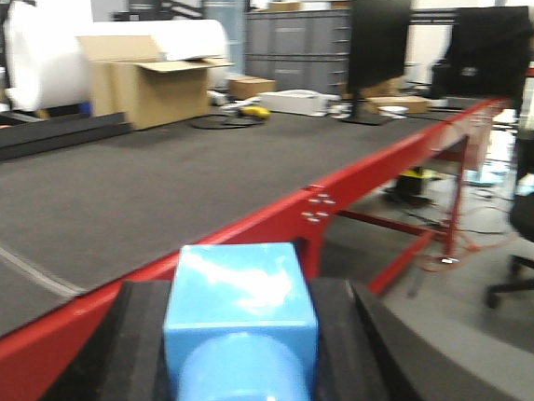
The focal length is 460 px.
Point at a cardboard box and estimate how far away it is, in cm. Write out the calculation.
Pixel: (156, 91)
Endpoints: (130, 123), (156, 44)
Size in the image = sqrt((156 - 130)^2 + (123 - 44)^2) = 83 px
True size: about 34.3 cm
Distance = focal length * true size / size in the image = 460 * 34.3 / 83 = 190.1 cm
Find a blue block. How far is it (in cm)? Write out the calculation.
Pixel: (240, 329)
Endpoints: (164, 335), (317, 335)
Size in the image = 317 - 164 = 153 px
True size: about 3.1 cm
Distance = focal length * true size / size in the image = 460 * 3.1 / 153 = 9.3 cm
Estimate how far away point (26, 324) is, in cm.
63.1
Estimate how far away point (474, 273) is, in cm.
210.7
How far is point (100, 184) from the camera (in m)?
1.20
